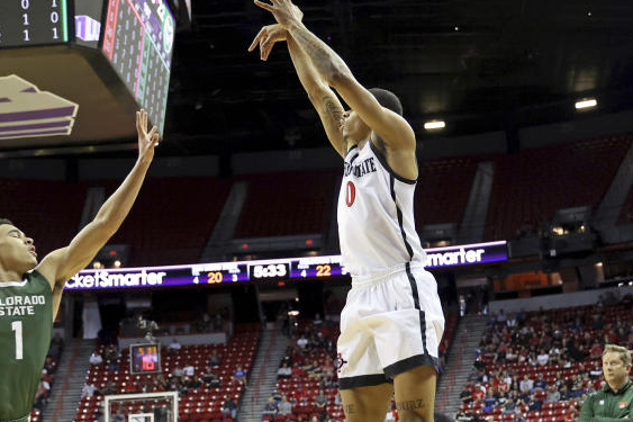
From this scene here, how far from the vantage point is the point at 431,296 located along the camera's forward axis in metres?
4.23

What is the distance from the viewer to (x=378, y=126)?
4.16 m

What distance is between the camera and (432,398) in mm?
4016

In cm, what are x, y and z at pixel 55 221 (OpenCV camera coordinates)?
(-835, 32, 3105)

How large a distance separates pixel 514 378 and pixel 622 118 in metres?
10.9

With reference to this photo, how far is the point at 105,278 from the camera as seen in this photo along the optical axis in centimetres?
2797

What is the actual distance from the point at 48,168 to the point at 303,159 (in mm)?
8703

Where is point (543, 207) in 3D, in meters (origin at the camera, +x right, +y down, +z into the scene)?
(7.13, -0.11, 30.05)

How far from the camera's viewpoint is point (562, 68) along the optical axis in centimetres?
2715

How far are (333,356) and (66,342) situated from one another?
8.26 metres

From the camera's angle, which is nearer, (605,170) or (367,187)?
(367,187)

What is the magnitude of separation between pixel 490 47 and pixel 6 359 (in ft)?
74.0

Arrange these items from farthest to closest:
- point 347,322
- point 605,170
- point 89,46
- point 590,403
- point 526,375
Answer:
point 605,170 → point 526,375 → point 89,46 → point 590,403 → point 347,322

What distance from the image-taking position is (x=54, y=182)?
3258 centimetres

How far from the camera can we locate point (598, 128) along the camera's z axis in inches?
1251

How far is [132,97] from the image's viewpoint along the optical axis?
1044 cm

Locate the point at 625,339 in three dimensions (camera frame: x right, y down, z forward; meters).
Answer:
(8.46, 3.51, 26.12)

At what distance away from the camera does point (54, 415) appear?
25806 millimetres

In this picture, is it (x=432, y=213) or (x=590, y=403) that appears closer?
(x=590, y=403)

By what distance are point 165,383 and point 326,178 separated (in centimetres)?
936

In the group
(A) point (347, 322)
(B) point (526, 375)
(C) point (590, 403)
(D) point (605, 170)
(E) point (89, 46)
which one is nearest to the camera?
(A) point (347, 322)

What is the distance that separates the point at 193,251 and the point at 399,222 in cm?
2678

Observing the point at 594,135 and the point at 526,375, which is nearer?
the point at 526,375
